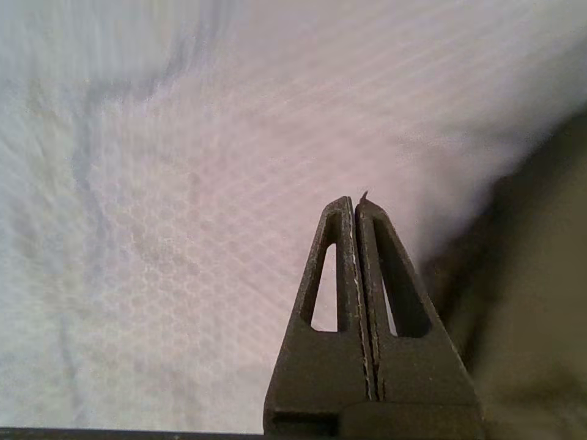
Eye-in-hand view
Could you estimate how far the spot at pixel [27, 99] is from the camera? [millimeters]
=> Around 198 mm
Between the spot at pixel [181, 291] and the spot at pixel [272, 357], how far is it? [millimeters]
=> Around 60 mm
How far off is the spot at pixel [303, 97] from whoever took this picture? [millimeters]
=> Around 208 mm
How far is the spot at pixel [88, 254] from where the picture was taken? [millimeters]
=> Around 204 mm
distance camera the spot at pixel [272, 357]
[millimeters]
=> Around 213 mm
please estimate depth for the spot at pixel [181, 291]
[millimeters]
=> Around 208 mm
